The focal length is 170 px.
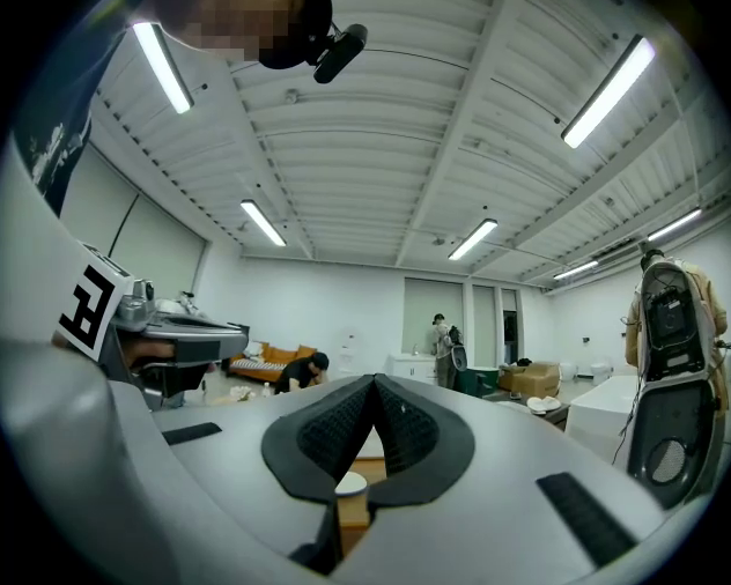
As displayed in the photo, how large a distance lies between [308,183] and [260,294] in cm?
272.6

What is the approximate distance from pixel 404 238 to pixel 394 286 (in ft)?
3.80

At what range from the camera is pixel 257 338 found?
11.163 feet

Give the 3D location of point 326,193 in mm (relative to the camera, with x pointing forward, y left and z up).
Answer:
(2057, 507, 1270)

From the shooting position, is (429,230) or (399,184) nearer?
(399,184)

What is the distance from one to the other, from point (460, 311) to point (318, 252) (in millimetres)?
3486

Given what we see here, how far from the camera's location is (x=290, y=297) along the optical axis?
3.61 m

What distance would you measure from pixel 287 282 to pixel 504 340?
5.47 meters

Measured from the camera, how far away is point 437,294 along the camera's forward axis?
12.452 ft

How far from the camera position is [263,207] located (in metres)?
2.36

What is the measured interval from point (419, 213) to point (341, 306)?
7.694 feet

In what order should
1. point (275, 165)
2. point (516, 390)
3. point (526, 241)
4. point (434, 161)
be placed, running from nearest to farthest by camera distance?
point (434, 161) < point (275, 165) < point (526, 241) < point (516, 390)

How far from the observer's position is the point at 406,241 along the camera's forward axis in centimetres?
267.9

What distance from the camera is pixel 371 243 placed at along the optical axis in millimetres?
3219

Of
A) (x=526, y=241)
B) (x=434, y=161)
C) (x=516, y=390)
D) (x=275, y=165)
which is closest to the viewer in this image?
(x=434, y=161)

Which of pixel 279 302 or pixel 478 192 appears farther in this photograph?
pixel 279 302

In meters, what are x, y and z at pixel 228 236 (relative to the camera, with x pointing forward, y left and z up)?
(3.198, 2.993, 1.209)

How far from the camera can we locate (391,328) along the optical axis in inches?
138.48

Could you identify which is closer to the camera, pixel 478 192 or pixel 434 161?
pixel 434 161

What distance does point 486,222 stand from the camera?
172.0 centimetres

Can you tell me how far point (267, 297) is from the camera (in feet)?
11.79

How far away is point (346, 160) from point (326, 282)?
252.6 cm

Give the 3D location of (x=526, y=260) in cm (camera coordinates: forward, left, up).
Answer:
(287.4, -344.2, 68.4)
